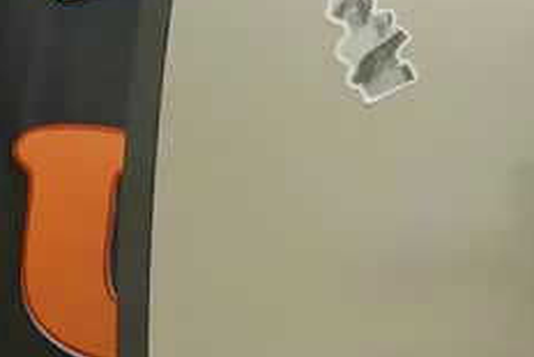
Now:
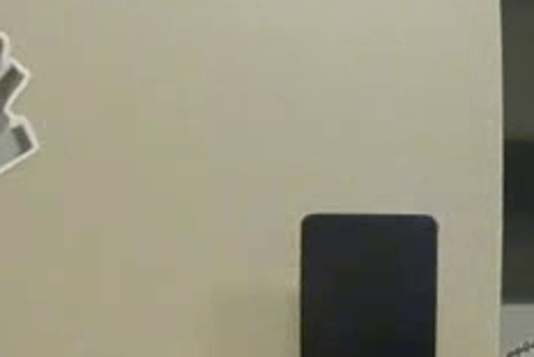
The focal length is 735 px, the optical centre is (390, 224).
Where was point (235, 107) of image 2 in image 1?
out of view
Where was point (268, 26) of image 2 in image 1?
out of view
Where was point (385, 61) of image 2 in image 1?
out of view
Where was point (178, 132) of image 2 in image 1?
[504, 76]
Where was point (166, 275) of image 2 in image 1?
[496, 154]
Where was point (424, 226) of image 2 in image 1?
out of view
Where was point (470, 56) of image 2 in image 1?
out of view
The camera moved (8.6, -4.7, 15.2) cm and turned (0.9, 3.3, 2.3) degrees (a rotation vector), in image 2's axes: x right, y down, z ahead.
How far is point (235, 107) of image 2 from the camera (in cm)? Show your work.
Match in image 1: out of view, so can't triangulate
Depth by eye: about 18.5 cm
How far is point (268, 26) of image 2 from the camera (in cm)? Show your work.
Match in image 1: out of view, so can't triangulate
Depth by eye: about 18.6 cm
